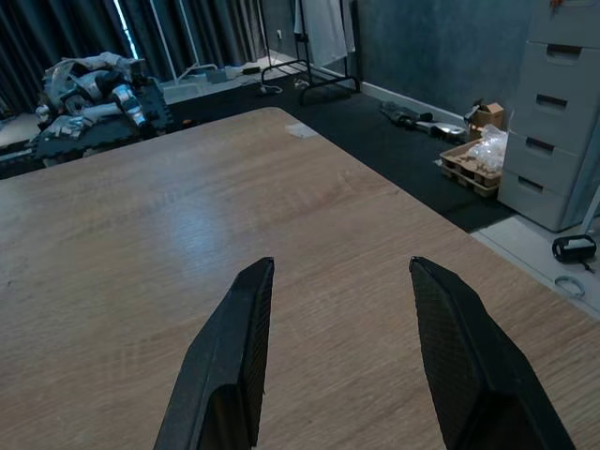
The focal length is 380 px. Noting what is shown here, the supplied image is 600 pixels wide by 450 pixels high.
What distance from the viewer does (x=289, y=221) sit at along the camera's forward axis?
31.9 cm

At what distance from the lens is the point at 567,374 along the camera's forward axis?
17.6 centimetres

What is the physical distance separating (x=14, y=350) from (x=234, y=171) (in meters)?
0.251

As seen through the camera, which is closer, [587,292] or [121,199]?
[121,199]

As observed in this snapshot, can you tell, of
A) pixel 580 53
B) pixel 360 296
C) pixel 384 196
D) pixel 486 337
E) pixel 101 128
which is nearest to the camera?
pixel 486 337

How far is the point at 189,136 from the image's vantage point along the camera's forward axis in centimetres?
53.4

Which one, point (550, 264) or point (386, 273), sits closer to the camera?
point (386, 273)

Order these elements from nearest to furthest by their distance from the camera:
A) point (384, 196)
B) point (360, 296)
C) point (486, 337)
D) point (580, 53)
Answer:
point (486, 337) < point (360, 296) < point (384, 196) < point (580, 53)

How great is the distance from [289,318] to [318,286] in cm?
3.1

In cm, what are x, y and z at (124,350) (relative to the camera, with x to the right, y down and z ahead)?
(-10.8, 7.8, 23.1)

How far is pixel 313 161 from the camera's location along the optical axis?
41.1 cm

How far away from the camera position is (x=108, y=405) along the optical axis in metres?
0.200

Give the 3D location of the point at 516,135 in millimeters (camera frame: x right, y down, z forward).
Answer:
(748, -302, 1331)

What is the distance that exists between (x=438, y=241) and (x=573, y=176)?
1194 mm

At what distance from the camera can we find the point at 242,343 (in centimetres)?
7.2

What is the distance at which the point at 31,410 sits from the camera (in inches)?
8.03

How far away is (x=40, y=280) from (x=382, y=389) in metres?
0.273

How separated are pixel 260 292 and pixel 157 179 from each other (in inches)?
15.07

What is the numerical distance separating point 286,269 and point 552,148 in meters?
1.283

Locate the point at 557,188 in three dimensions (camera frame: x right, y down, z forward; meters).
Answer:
(0.833, -0.107, 1.242)

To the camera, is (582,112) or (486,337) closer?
(486,337)

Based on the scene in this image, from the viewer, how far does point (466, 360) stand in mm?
71

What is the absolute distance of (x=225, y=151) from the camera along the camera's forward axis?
474 millimetres
